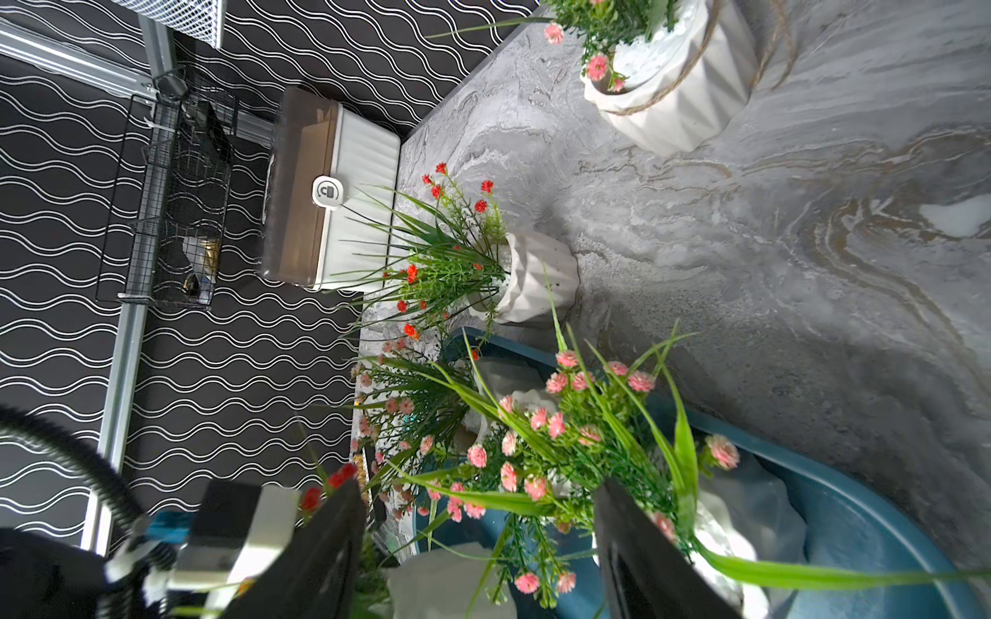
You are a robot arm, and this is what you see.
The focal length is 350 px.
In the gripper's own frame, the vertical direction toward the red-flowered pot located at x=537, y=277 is down.
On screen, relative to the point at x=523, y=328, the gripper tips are lower.
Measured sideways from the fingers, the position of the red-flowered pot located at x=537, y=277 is 4.6 cm to the right.
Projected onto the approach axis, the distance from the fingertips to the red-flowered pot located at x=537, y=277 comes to 21.4 cm.
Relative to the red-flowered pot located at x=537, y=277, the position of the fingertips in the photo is lower.
